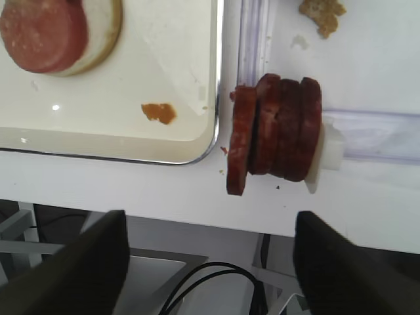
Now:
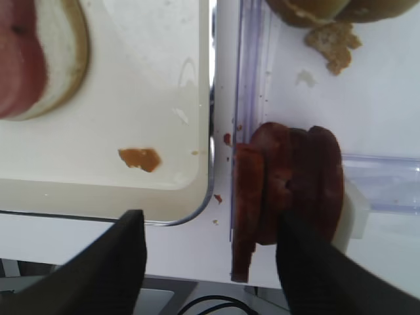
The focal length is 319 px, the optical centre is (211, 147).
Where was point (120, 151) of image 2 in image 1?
[143, 105]
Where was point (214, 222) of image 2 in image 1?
[221, 171]
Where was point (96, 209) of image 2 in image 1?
[122, 152]
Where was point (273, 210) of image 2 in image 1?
[263, 137]
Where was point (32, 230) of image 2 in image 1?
[68, 176]
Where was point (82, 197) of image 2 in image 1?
[111, 144]
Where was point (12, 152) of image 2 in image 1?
[56, 106]
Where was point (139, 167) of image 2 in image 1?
[158, 119]
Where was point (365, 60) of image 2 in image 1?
[350, 25]
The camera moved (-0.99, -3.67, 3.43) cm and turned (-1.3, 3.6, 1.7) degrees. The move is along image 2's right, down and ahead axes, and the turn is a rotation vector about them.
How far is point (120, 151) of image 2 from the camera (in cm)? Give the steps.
In image 1: (143, 105)
Lens distortion: small
Without the rotation = (143, 105) rotated by (1.3, -3.6, -1.7) degrees = (120, 99)
Shift in y = 99 - 151 = -52 px
Pixels from centre = 99 - 147 = -48 px
Depth = (focal length × move down - pixels from centre × move ahead) / shift = (319 × (-3.67) - (-48) × 3.43) / (-52) = (-1170.73 - (-164.64)) / (-52) = -1006.09 / (-52) = 19.3 cm
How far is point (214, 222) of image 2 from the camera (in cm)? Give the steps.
In image 1: (221, 171)
Lens distortion: small
Without the rotation = (221, 171) rotated by (1.3, -3.6, -1.7) degrees = (202, 164)
Shift in y = 164 - 222 = -58 px
Pixels from centre = 164 - 147 = 17 px
Depth = (focal length × move down - pixels from centre × move ahead) / shift = (319 × (-3.67) - 17 × 3.43) / (-58) = (-1170.73 - 58.31) / (-58) = -1229.04 / (-58) = 21.2 cm
